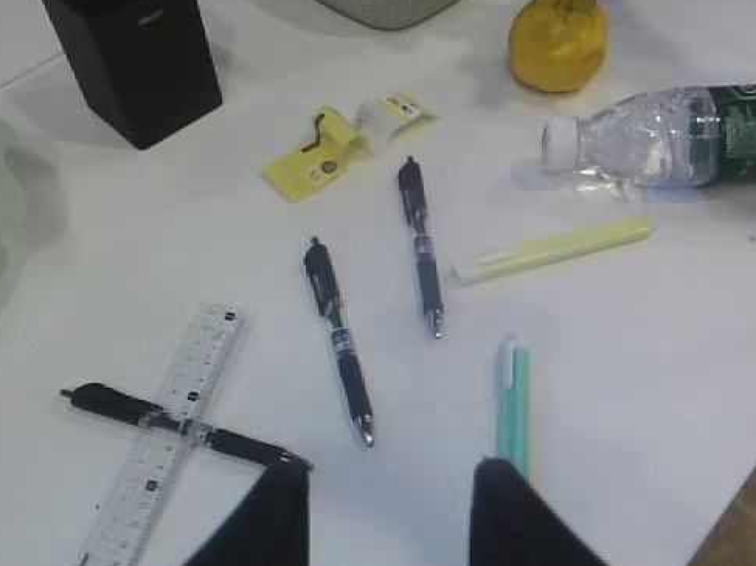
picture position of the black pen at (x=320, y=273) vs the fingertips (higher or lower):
higher
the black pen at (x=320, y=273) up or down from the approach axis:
down
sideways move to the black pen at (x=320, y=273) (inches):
1.5 to the left
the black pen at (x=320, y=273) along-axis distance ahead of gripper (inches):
13.1
